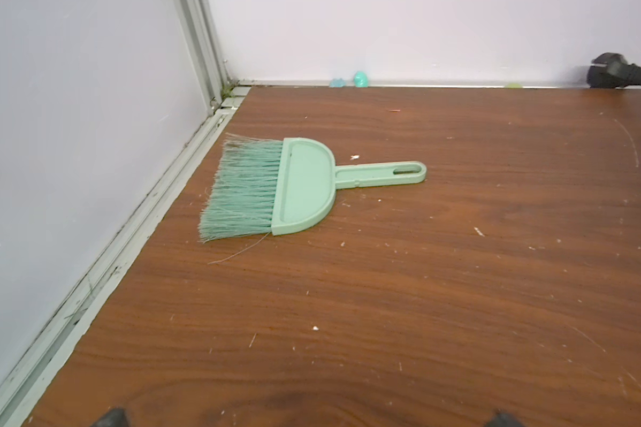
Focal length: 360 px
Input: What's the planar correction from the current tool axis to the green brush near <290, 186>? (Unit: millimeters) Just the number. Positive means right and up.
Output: (-12, -45)
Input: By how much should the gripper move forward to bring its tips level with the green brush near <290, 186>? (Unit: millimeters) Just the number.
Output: 238
